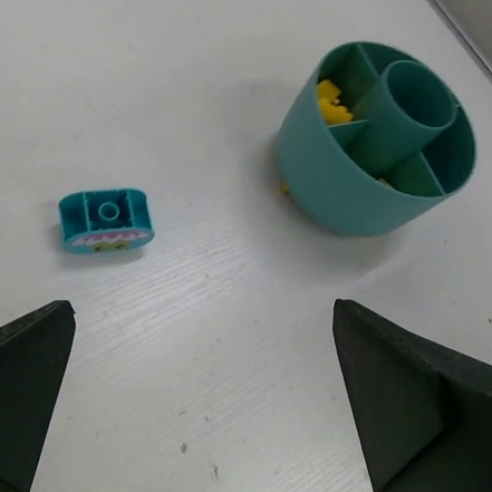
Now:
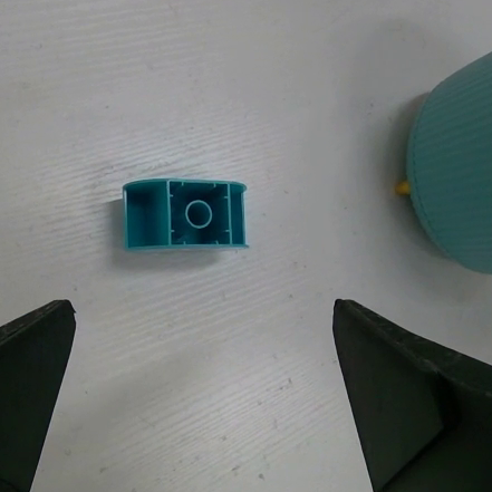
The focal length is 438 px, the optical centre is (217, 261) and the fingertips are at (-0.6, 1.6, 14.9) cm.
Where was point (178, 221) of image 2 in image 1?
[96, 218]
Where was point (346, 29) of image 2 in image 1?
[219, 91]
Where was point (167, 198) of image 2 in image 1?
[83, 201]
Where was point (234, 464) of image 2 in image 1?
[181, 410]
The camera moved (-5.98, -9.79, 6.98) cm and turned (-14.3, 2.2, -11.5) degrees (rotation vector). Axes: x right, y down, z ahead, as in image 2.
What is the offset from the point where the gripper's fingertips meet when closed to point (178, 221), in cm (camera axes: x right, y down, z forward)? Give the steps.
Same point in image 1: (96, 218)
Lens distortion: small
Corrected for the turn = (96, 218) rotated by (14.3, -2.2, 11.5) degrees = (93, 74)
Disparity in y = 74 - 221 = -147 px
Pixels from centre = 74 - 261 = -187 px
Depth = (focal length * move down - pixels from centre * move ahead) / disparity = (438 * (-9.79) - (-187) * 6.98) / (-147) = (-4288.02 - (-1305.26)) / (-147) = -2982.76 / (-147) = 20.3 cm
Right of the camera = (x - centre x) * depth / focal length = (178 - 217) * 20.3 / 438 = -1.8 cm
Down from the camera = (y - centre y) * depth / focal length = (221 - 261) * 20.3 / 438 = -1.9 cm
From the fingertips = (right, down, depth) - fingertips = (-1.8, -1.9, 20.3) - (-0.6, 1.6, 14.9) = (-1.2, -3.5, 5.4) cm
Between the fingers? no
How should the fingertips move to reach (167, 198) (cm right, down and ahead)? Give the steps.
Same point in image 1: (83, 201)
Lens distortion: small
Corrected for the turn = (83, 201) rotated by (14.3, -2.2, 11.5) degrees = (81, 52)
Disparity in y = 52 - 198 = -146 px
Pixels from centre = 52 - 261 = -209 px
Depth = (focal length * move down - pixels from centre * move ahead) / disparity = (438 * (-9.79) - (-209) * 6.98) / (-146) = (-4288.02 - (-1458.82)) / (-146) = -2829.2 / (-146) = 19.4 cm
Right of the camera = (x - centre x) * depth / focal length = (167 - 217) * 19.4 / 438 = -2.2 cm
Down from the camera = (y - centre y) * depth / focal length = (198 - 261) * 19.4 / 438 = -2.8 cm
From the fingertips = (right, down, depth) - fingertips = (-2.2, -2.8, 19.4) - (-0.6, 1.6, 14.9) = (-1.6, -4.4, 4.5) cm
Between the fingers? no
